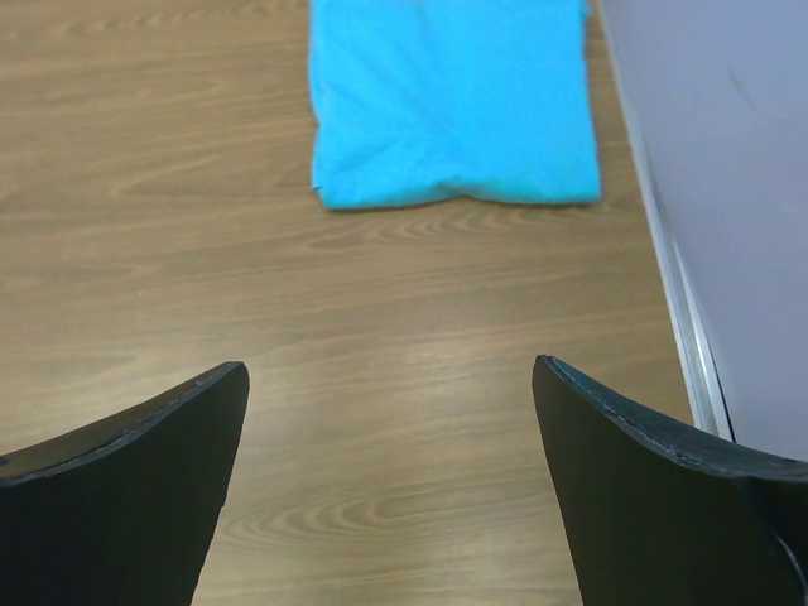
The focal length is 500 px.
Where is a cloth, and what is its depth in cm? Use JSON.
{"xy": [445, 97], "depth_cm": 41.6}
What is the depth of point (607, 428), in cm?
9.6
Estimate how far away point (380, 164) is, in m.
0.399
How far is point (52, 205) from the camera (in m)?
0.421
